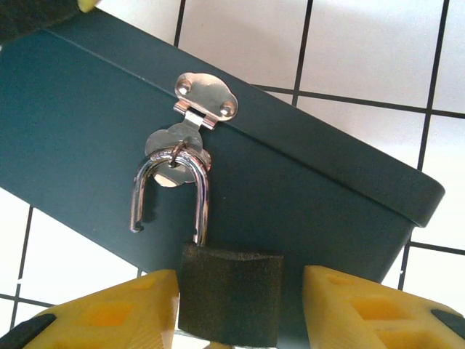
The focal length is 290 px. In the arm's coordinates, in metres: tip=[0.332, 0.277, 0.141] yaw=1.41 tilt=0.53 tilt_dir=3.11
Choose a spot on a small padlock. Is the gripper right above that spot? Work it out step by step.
Small padlock: pixel (231, 294)
Spot straight below the gripper: (238, 283)
Gap right in the image ≈ -0.002 m
Gap up in the image ≈ -0.001 m
Image right, in the arm's axes = (cos(yaw), sin(yaw)) = (cos(1.41), sin(1.41)) = (0.160, 0.987)
Image up, in the arm's axes = (-sin(yaw), cos(yaw)) = (-0.987, 0.160)
Move = gap right × image right + gap up × image up = -0.002 × (0.160, 0.987) + (-0.001) × (-0.987, 0.160) = (0.001, -0.002) m
Goal = tip + move = (0.332, 0.277) + (0.001, -0.002) = (0.333, 0.275) m
Length of the move = √(0.001² + (-0.002)²) = 0.002 m
Lined up (within 0.02 m)? 0.002 < 0.02, so yes
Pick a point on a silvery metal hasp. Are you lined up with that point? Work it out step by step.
Silvery metal hasp: pixel (205, 98)
Spot straight below the gripper: (238, 283)
Gap right in the image ≈ -0.010 m
Gap up in the image ≈ 0.062 m
Image right, in the arm's axes = (cos(yaw), sin(yaw)) = (cos(1.41), sin(1.41)) = (0.160, 0.987)
Image up, in the arm's axes = (-sin(yaw), cos(yaw)) = (-0.987, 0.160)
Move = gap right × image right + gap up × image up = -0.010 × (0.160, 0.987) + 0.062 × (-0.987, 0.160) = (-0.063, 0.000) m
Goal = tip + move = (0.332, 0.277) + (-0.063, 0.000) = (0.269, 0.277) m
Length of the move = √((-0.063)² + 0.000²) = 0.063 m
Lined up (within 0.02 m)? 0.063 ≥ 0.02, so no
